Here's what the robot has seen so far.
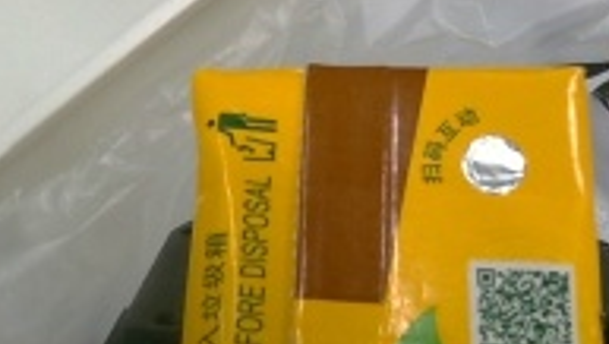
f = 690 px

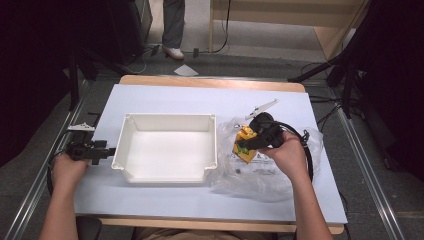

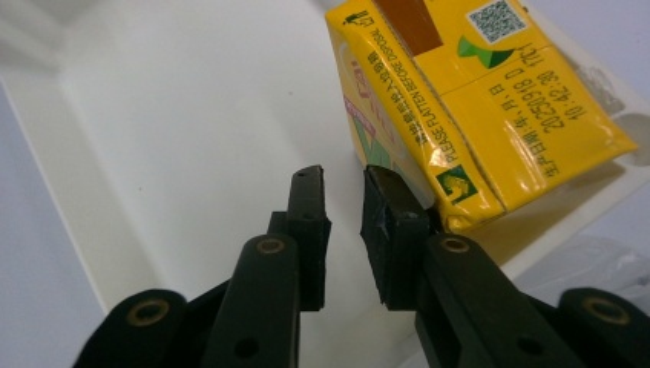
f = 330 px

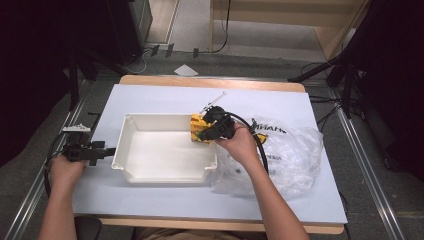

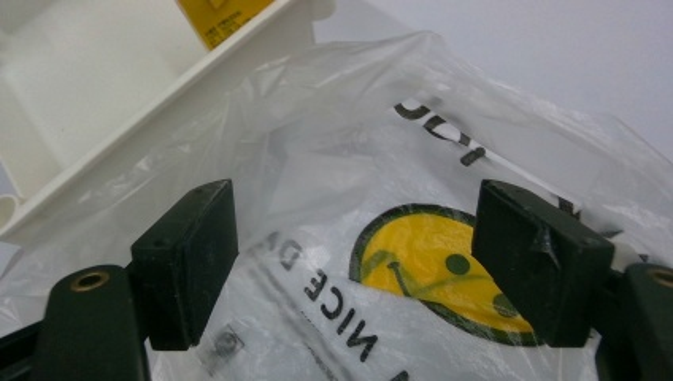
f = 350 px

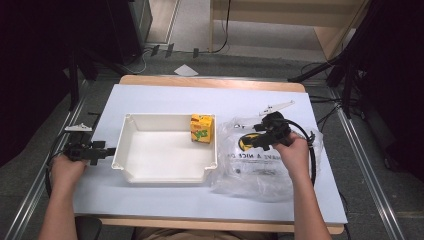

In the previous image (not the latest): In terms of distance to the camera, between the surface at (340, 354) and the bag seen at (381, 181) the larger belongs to the bag seen at (381, 181).
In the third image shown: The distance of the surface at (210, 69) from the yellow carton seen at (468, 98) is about 175 mm.
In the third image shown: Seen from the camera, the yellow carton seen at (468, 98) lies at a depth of 87 mm.
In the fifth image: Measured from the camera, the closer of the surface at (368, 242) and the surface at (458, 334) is the surface at (458, 334).
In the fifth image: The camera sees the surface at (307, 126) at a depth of 196 mm.
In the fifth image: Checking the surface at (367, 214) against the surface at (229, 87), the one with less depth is the surface at (229, 87).
